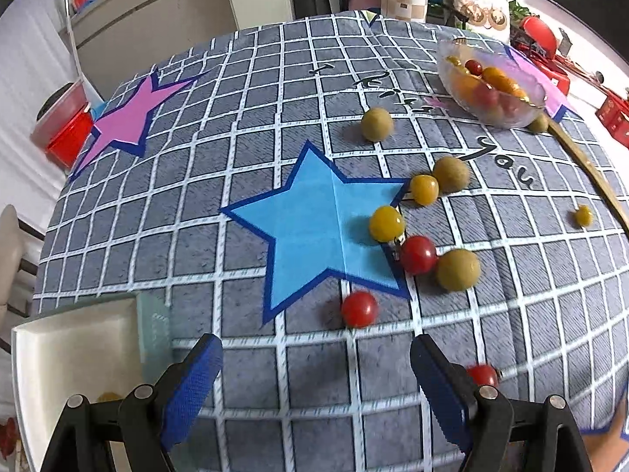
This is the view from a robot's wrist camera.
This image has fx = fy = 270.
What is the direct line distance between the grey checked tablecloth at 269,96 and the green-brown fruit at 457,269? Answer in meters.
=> I get 0.233 m.
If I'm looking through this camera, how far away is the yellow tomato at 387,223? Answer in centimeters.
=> About 15.0 cm.
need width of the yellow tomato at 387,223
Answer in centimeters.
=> Something like 2.2 cm.
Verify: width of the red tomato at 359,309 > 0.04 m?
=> No
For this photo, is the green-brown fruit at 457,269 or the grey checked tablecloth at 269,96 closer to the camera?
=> Closer: the green-brown fruit
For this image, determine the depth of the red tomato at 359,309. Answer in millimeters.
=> The camera is 135 mm from the red tomato at 359,309.
